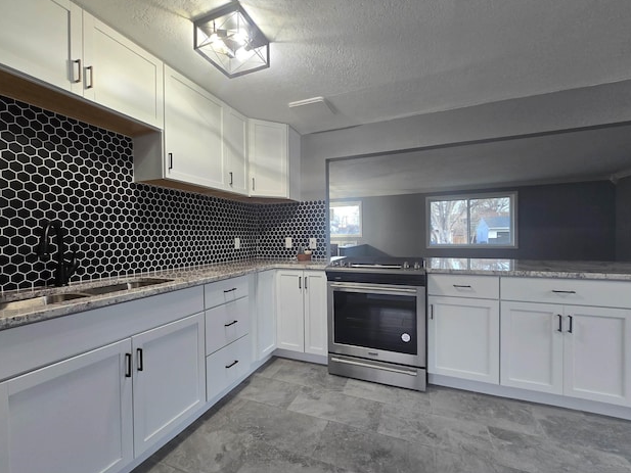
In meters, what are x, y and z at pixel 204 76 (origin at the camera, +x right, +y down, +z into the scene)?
(-0.77, -1.11, 1.85)

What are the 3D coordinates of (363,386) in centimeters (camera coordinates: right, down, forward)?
(38, 118, 209)

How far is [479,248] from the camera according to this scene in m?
5.42

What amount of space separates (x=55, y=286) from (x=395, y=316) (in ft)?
7.04

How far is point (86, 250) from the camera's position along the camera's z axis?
1.56m

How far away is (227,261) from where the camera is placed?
267cm

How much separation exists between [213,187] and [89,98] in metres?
0.89

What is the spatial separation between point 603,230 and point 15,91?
279 inches

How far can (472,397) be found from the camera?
1.93m

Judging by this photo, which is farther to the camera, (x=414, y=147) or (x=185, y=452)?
(x=414, y=147)

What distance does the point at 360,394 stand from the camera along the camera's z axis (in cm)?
197

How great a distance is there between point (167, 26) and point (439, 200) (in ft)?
17.9

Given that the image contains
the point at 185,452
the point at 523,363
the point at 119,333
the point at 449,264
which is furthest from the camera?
the point at 449,264

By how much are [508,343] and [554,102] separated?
1932mm

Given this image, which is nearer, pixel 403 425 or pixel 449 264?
pixel 403 425

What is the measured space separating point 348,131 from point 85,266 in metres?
2.43

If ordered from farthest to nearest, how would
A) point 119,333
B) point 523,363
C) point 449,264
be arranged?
point 449,264 → point 523,363 → point 119,333

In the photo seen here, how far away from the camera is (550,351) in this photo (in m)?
1.77

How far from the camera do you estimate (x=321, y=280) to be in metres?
2.36

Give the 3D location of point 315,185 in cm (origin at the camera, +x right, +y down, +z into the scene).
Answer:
(0, -56, 290)

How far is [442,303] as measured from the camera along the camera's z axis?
2.03 metres

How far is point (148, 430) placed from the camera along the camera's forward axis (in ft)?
4.29
